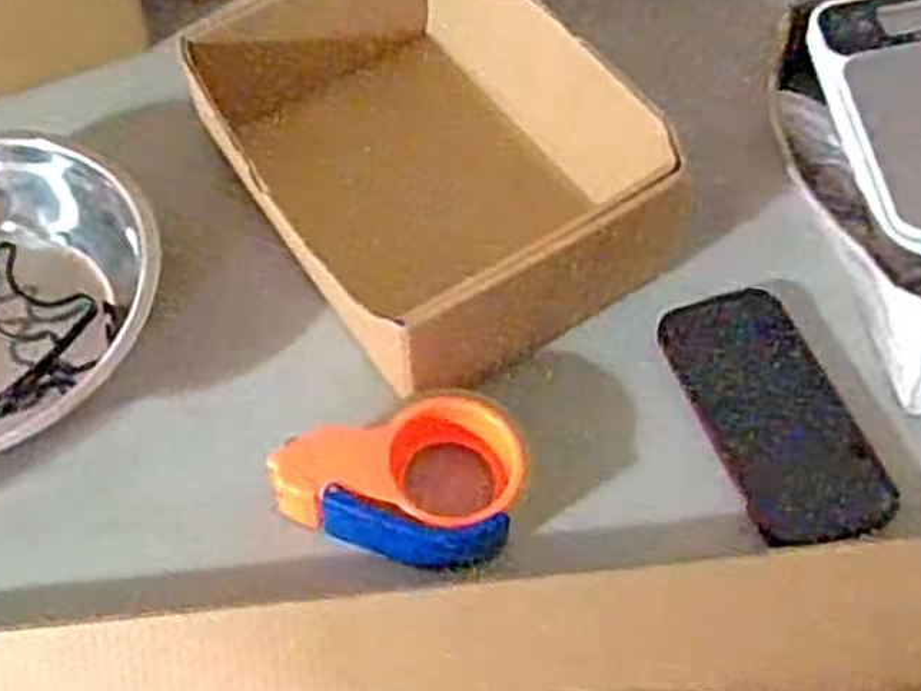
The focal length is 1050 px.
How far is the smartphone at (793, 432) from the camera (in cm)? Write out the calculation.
Opposite edges: (700, 300), (850, 539)
Actual size across the view ~ 17.0 cm
Size in the image = sqrt((850 - 700)**2 + (539 - 300)**2) = 282 px
Depth = focal length * actual size / size in the image = 1050 * 17.0 / 282 = 63.3 cm
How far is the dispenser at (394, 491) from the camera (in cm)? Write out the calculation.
Opposite edges: (269, 480), (525, 480)
Actual size across the view ~ 14.8 cm
Size in the image = 525 - 269 = 256 px
Depth = focal length * actual size / size in the image = 1050 * 14.8 / 256 = 60.7 cm
